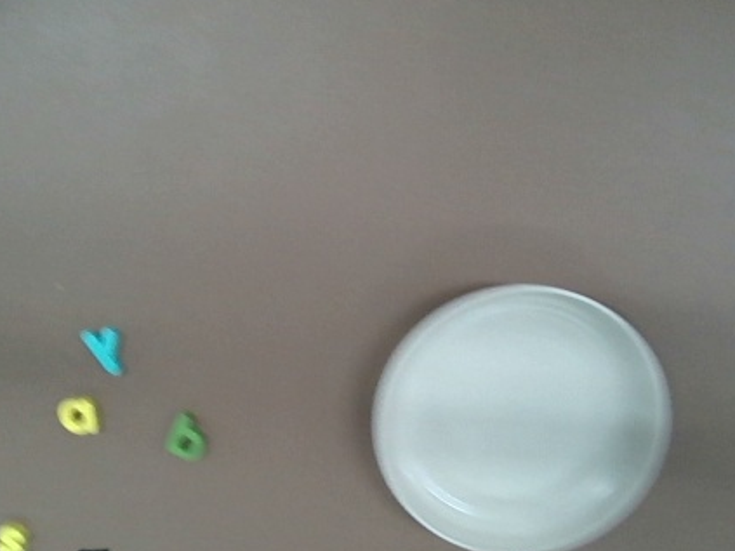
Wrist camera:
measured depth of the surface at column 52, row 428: 49.3 cm
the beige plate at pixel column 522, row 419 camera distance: 47.5 cm
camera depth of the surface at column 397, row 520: 49.7 cm
